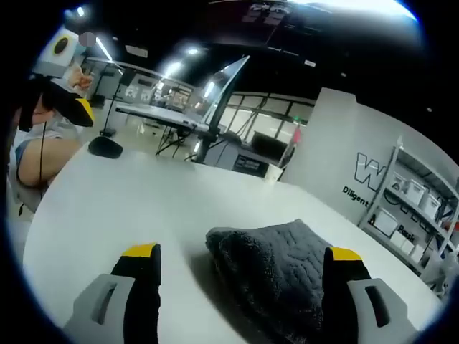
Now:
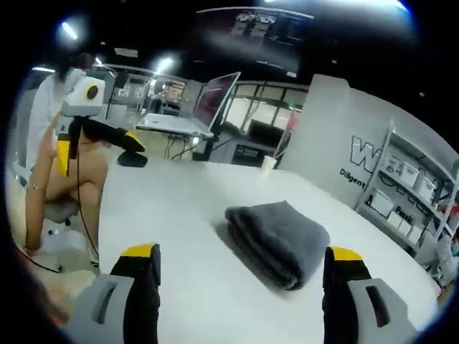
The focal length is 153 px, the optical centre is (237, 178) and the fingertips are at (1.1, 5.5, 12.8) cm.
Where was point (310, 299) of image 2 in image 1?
out of view
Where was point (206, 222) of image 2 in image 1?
[176, 246]
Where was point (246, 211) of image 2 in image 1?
[243, 237]
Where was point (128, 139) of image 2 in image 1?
[78, 106]
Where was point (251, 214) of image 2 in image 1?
[252, 243]
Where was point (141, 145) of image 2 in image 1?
[89, 115]
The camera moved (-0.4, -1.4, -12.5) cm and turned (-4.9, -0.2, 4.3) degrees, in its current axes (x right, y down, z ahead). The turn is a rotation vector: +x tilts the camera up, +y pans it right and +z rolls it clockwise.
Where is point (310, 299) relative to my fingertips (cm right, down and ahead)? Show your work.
Match in image 1: out of view, so can't triangulate
Depth ≈ 17.5 cm
Right of the camera ≈ 12.3 cm
Down from the camera ≈ 20.6 cm
From the fingertips = (right, down, depth) - fingertips = (12.3, 20.6, 17.5) - (1.1, 5.5, 12.8) = (11.2, 15.1, 4.7) cm
Between the fingers? no
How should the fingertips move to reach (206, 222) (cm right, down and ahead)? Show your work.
Match in image 1: (176, 246)
Lens distortion: too large to triangulate
Depth ≈ 29.5 cm
Right of the camera ≈ -6.4 cm
Down from the camera ≈ 8.9 cm
From the fingertips = (right, down, depth) - fingertips = (-6.4, 8.9, 29.5) - (1.1, 5.5, 12.8) = (-7.5, 3.4, 16.7) cm
Between the fingers? no
